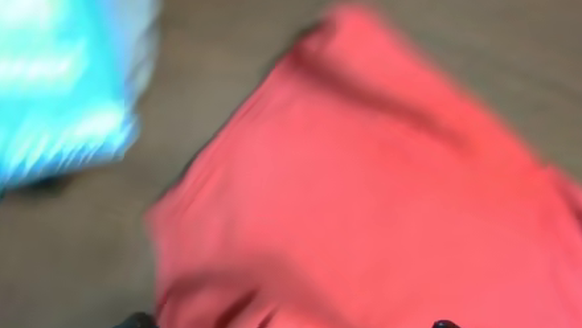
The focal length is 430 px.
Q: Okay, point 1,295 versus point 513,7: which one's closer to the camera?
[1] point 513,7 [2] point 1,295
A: 2
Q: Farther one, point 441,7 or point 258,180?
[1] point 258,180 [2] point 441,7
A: 2
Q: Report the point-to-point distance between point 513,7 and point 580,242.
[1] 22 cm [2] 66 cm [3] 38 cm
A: 1
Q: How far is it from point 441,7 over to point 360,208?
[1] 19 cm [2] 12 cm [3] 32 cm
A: 1
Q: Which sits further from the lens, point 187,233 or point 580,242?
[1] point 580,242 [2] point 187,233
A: 1
